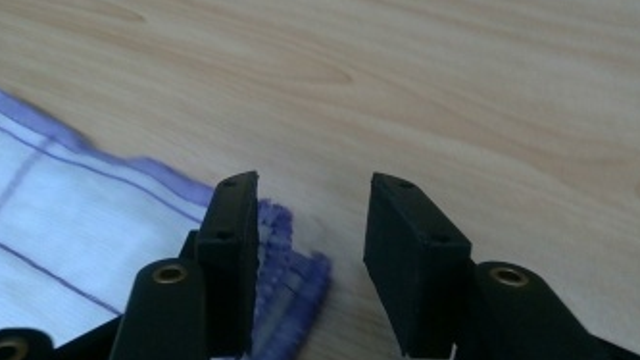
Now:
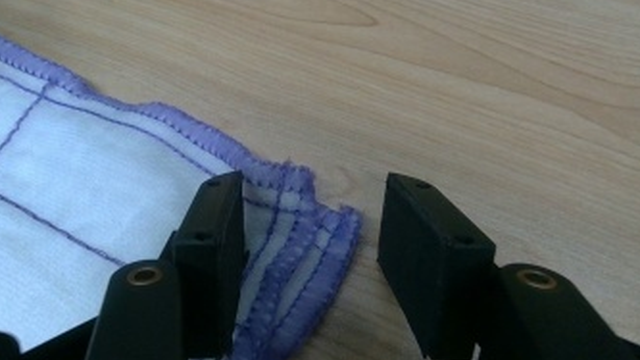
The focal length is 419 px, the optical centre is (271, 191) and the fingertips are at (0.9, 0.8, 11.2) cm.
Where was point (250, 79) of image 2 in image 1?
[235, 135]
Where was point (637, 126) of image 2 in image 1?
[585, 177]
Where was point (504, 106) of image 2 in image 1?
[466, 159]
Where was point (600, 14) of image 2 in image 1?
[554, 72]
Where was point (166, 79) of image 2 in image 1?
[158, 134]
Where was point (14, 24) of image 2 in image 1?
[22, 81]
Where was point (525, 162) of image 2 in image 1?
[484, 211]
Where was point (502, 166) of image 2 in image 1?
[462, 215]
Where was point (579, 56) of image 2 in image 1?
[534, 112]
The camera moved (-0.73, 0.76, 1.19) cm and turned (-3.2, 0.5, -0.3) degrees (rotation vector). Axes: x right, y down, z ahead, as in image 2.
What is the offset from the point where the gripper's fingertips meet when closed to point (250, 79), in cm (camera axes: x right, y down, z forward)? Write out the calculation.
In image 1: (235, 135)
Lens distortion: small
Without the rotation = (235, 135) rotated by (3.2, -0.5, 0.3) degrees = (231, 111)
Parallax in y = 111 − 79 = 32 px
Pixels from centre = 111 − 191 = -80 px
Depth = (focal length × move down − pixels from centre × move ahead) ÷ parallax = (419 × 0.76 − (-80) × 1.19) ÷ 32 = (318.44 − (-95.2)) ÷ 32 = 413.64 ÷ 32 = 12.9 cm
Right of the camera = (x − centre x) × depth ÷ focal length = (250 − 271) × 12.9 ÷ 419 = -0.6 cm
Down from the camera = (y − centre y) × depth ÷ focal length = (79 − 191) × 12.9 ÷ 419 = -3.4 cm
From the fingertips = (right, down, depth) − fingertips = (-0.6, -3.4, 12.9) − (0.9, 0.8, 11.2) = (-1.5, -4.2, 1.7) cm
Between the fingers? no
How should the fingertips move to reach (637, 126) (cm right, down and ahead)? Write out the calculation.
In image 1: (585, 177)
Lens distortion: small
Without the rotation = (585, 177) rotated by (3.2, -0.5, 0.3) degrees = (580, 155)
Parallax in x = 580 − 637 = -57 px
Pixels from centre = 580 − 271 = 309 px
Depth = (focal length × move right − pixels from centre × move ahead) ÷ parallax = (419 × (-0.73) − 309 × 1.19) ÷ (-57) = (-305.87 − 367.71) ÷ (-57) = -673.58 ÷ (-57) = 11.8 cm
Right of the camera = (x − centre x) × depth ÷ focal length = (637 − 271) × 11.8 ÷ 419 = 10.3 cm
Down from the camera = (y − centre y) × depth ÷ focal length = (126 − 191) × 11.8 ÷ 419 = -1.8 cm
From the fingertips = (right, down, depth) − fingertips = (10.3, -1.8, 11.8) − (0.9, 0.8, 11.2) = (9.4, -2.6, 0.6) cm
Between the fingers? no
